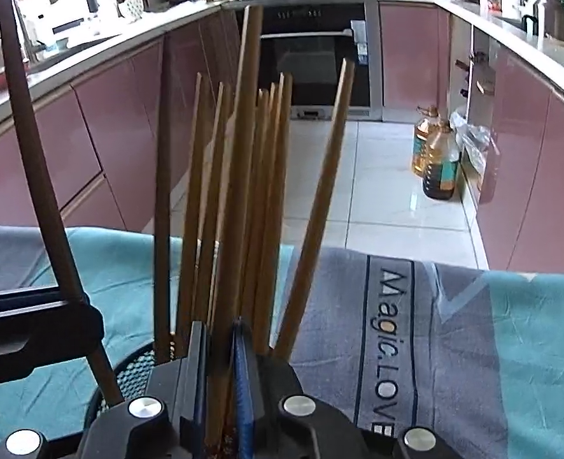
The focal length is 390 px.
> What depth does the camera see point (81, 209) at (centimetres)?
102.8 cm.
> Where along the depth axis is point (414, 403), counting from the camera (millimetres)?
I'd estimate 208 mm.
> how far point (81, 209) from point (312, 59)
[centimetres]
154.5 cm
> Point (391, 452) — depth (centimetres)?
Somewhere near 6.8 cm.
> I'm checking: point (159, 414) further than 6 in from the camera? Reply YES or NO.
NO
